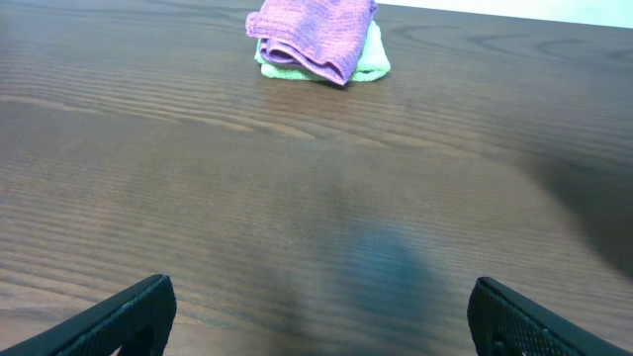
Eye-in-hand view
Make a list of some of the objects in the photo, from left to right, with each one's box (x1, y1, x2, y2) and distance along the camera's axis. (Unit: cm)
- purple towel: [246, 0, 377, 85]; 36.1 cm
- light green towel: [254, 21, 391, 82]; 36.9 cm

